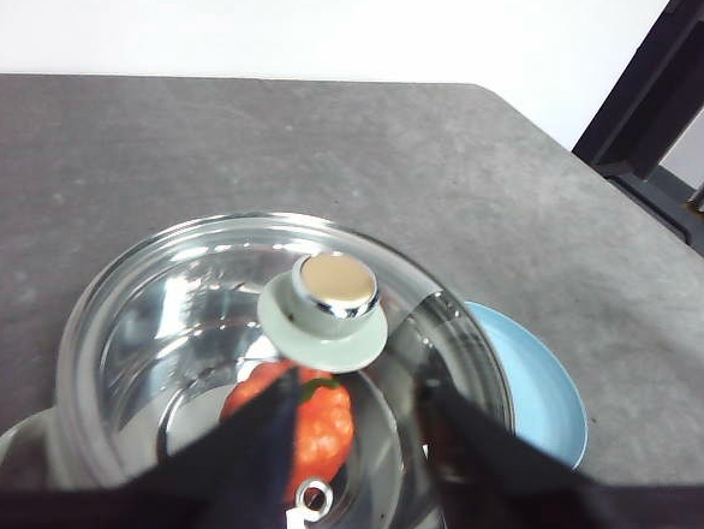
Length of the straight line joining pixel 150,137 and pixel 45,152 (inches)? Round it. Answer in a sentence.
From pixel 150,137 to pixel 45,152 it is 5in.
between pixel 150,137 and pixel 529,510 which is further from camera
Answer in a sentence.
Of the two, pixel 150,137 and pixel 529,510, the farther is pixel 150,137.
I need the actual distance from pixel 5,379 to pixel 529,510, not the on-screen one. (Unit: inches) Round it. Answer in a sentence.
In the real scene, pixel 5,379 and pixel 529,510 are separated by 16in, point to point.
